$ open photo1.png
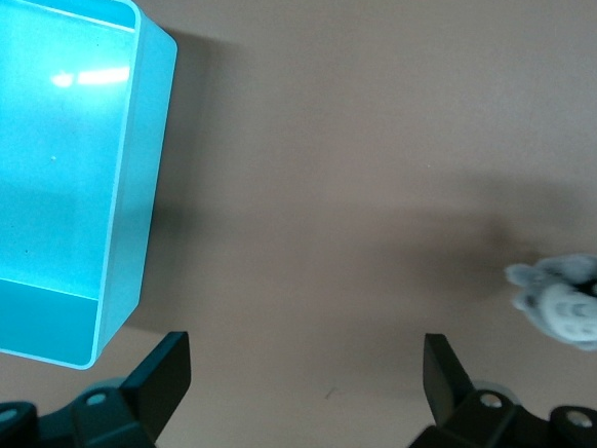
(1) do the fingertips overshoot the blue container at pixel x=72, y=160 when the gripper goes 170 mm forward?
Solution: No
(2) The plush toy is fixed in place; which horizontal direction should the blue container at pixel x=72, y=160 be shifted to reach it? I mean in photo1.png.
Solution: right
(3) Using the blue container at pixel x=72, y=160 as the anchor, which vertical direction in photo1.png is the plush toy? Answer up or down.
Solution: down
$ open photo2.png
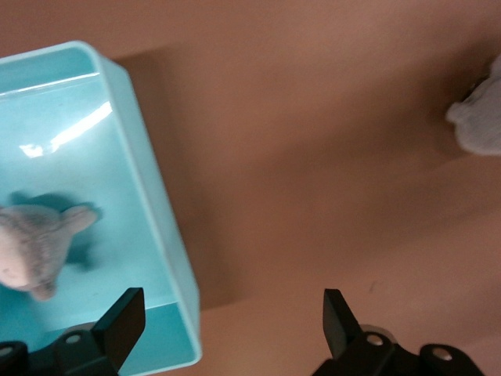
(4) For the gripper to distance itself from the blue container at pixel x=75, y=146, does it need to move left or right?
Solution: right
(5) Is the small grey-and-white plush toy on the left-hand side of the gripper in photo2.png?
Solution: Yes
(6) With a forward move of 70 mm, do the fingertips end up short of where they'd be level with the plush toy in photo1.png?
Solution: Yes
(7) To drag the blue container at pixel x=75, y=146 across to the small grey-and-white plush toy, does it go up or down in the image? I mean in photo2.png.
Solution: down
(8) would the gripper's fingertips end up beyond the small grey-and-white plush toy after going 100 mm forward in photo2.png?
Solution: No
